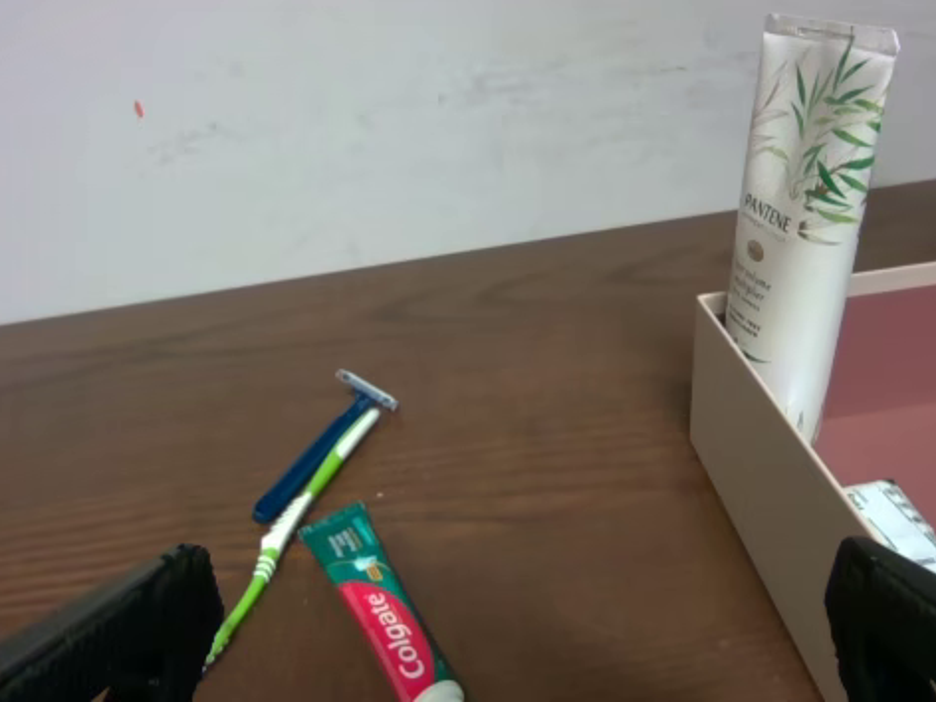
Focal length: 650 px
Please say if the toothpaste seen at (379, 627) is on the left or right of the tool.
left
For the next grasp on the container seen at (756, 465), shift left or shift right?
right
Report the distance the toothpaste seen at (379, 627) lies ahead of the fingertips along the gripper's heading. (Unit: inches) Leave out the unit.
4.4
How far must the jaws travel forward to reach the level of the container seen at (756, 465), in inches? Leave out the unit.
6.0
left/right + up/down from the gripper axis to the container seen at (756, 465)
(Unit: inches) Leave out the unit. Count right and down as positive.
[4.2, 3.6]
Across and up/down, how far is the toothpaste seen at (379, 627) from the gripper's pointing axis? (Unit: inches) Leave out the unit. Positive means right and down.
[-2.0, 5.7]
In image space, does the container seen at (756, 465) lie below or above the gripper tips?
above
